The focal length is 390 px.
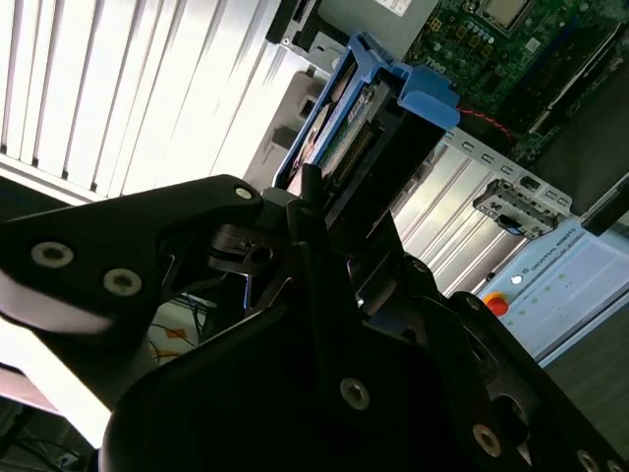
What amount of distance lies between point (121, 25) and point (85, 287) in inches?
18.90

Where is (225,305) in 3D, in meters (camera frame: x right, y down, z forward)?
(-0.329, 0.267, 1.453)

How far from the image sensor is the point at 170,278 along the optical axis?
0.308ft

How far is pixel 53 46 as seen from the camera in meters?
0.450

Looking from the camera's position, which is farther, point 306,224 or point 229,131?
point 229,131

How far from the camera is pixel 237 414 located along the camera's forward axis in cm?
6.2

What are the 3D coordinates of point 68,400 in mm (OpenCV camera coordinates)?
(-43, 29, 68)

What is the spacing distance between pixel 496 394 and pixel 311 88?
1.366 ft

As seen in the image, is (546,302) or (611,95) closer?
(611,95)

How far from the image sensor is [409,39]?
299mm

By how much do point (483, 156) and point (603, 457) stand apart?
0.287 m

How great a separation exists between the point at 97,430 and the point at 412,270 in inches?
3.51

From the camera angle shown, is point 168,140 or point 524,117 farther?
point 168,140

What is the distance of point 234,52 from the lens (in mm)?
451

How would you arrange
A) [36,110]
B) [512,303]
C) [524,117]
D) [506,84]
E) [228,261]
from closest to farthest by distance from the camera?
[228,261] → [524,117] → [506,84] → [36,110] → [512,303]

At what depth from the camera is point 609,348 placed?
1.945 m

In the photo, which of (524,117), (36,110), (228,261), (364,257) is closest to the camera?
(228,261)

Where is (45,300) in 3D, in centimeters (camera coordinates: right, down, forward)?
(-4.4, 1.1, 6.3)

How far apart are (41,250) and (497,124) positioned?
0.339 m

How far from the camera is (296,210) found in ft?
0.373

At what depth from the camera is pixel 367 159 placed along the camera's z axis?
13.0 centimetres

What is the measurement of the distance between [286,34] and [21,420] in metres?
1.183

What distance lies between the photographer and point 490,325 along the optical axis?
0.113 m
